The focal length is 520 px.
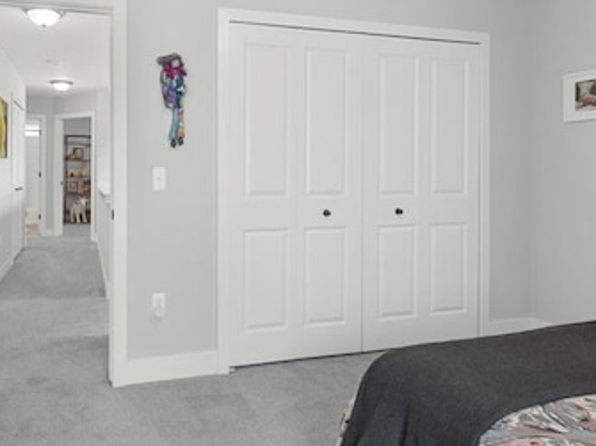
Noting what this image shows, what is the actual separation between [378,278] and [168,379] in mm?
1438

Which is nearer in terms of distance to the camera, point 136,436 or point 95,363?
point 136,436

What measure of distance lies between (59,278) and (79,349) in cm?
225

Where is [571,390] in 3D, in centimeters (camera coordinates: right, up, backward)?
(71, -44, -158)

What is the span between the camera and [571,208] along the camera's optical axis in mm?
3652

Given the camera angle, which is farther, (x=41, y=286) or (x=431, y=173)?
(x=41, y=286)

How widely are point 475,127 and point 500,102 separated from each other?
267mm

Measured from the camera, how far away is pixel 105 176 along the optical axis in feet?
21.3

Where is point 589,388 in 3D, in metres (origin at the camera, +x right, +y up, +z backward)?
(0.76, -0.43, -1.60)

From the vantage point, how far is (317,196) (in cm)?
322

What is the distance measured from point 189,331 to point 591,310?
247 centimetres

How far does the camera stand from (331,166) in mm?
3241

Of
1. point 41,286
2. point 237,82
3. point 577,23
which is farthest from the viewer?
point 41,286

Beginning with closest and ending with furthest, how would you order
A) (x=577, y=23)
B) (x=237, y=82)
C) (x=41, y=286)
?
(x=237, y=82), (x=577, y=23), (x=41, y=286)

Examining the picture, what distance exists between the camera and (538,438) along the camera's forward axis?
135 centimetres

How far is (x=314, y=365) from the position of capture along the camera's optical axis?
3216 mm

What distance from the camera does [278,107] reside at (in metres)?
3.05

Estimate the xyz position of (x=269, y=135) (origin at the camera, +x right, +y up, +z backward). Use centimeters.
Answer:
(-18, 52, -304)

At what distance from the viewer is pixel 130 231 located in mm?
2722

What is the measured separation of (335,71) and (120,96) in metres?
1.32

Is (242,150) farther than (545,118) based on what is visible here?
No

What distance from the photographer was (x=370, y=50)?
10.8ft

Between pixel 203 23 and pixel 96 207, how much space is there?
5183mm
